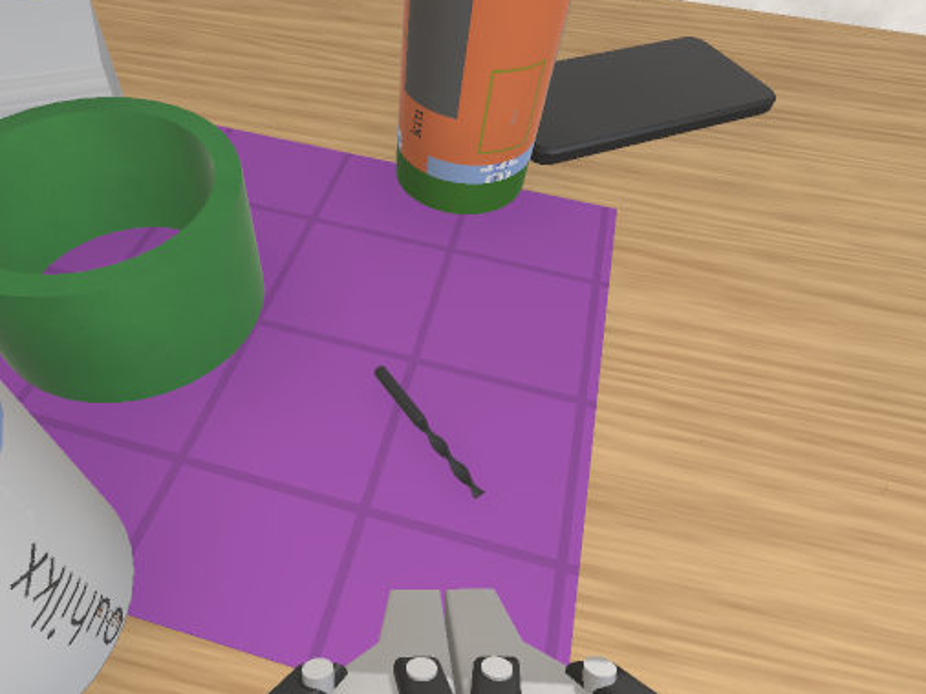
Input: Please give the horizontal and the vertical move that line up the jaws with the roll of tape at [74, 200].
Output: 12.4 cm left, 8.7 cm up
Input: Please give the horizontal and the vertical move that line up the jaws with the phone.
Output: 11.6 cm right, 14.3 cm up
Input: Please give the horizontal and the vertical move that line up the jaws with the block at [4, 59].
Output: 13.5 cm left, 12.9 cm up
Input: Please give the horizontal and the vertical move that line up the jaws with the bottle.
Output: 2.0 cm right, 12.6 cm up
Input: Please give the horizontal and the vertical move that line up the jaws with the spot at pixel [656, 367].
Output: 8.4 cm right, 2.9 cm up
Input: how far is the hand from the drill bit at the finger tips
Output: 7.8 cm
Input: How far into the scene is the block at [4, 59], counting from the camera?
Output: 19.1 cm
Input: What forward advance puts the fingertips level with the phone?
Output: 21.7 cm
